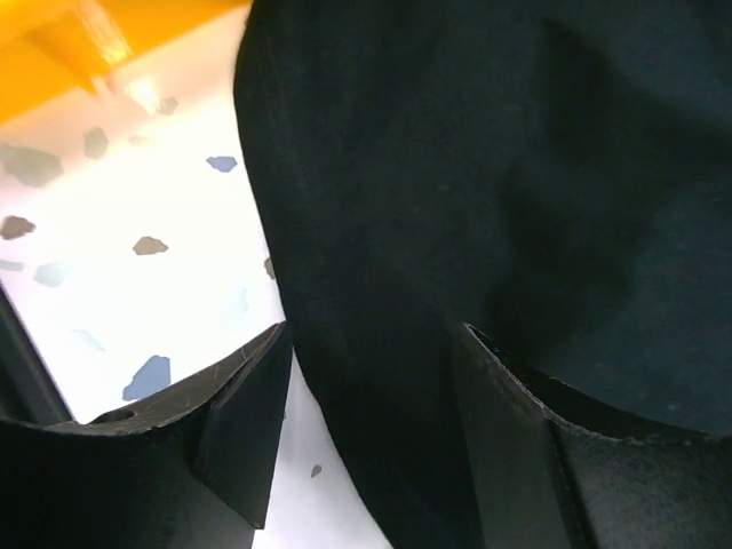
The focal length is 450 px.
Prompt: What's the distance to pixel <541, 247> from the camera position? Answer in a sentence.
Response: From the viewpoint of this photo, pixel <541, 247> is 16.1cm away.

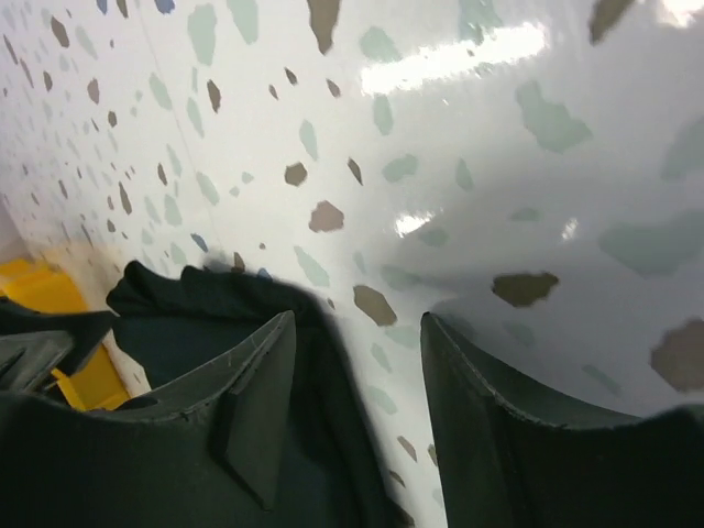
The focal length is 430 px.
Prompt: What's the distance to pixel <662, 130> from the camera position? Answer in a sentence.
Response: From the viewpoint of this photo, pixel <662, 130> is 8.5cm away.

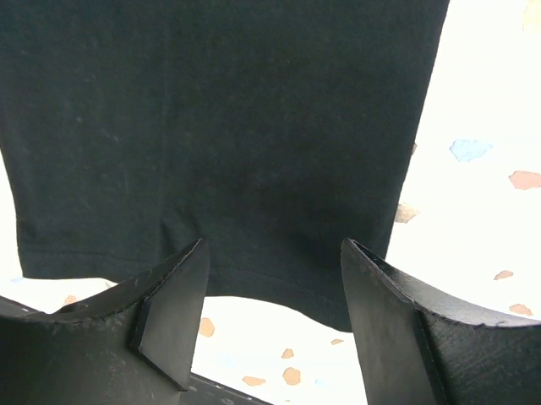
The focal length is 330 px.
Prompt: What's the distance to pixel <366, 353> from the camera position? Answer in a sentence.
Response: From the viewpoint of this photo, pixel <366, 353> is 10.7cm away.

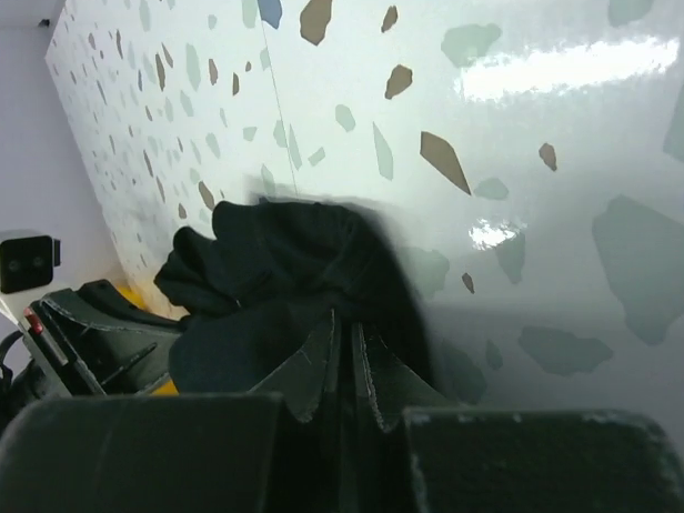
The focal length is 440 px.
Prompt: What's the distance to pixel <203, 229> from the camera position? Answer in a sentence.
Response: From the viewpoint of this photo, pixel <203, 229> is 26.8cm away.

